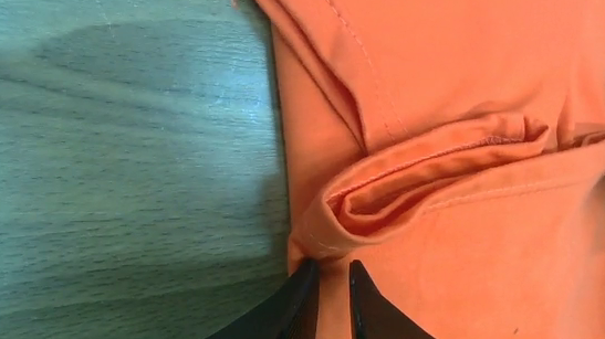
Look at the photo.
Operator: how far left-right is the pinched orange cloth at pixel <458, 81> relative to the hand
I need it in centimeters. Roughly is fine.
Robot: 5 right
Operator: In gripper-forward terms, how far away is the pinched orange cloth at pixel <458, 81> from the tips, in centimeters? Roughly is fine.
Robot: 6
